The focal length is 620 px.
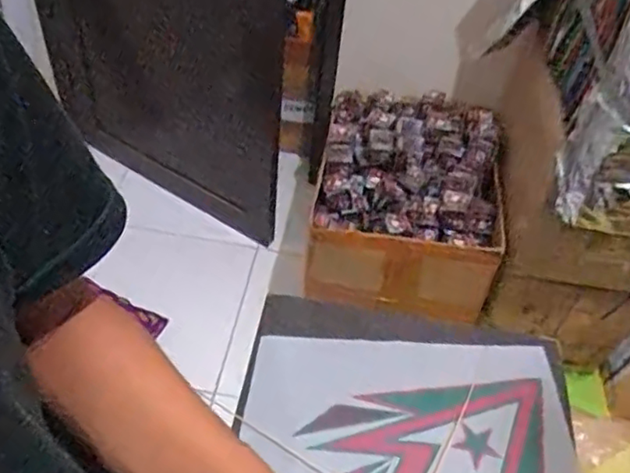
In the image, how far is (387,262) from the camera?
1.419 m

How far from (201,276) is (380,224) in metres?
0.785

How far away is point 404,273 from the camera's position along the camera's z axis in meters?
1.433

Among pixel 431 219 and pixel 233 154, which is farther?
pixel 233 154

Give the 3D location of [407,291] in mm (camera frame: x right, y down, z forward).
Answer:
(218, 129, 1460)

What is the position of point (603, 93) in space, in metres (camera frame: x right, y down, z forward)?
(0.494, -0.246, 1.058)

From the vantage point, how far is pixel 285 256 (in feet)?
6.185

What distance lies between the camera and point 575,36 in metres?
1.211

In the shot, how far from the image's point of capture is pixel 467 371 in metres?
0.789

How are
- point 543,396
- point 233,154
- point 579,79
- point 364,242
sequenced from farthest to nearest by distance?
point 233,154, point 364,242, point 579,79, point 543,396

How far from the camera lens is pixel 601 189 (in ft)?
3.519

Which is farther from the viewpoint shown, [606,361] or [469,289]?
[606,361]

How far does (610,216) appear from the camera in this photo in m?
1.104

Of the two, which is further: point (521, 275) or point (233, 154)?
point (233, 154)

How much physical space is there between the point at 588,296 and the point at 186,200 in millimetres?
1228

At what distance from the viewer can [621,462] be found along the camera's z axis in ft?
4.894

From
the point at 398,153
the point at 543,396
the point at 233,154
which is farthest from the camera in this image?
the point at 233,154

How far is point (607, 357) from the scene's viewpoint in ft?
5.233

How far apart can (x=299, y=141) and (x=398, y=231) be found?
0.839m

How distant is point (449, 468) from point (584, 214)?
0.630m

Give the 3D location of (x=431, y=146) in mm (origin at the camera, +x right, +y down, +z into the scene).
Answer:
(305, -237, 1618)

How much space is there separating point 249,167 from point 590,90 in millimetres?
1069
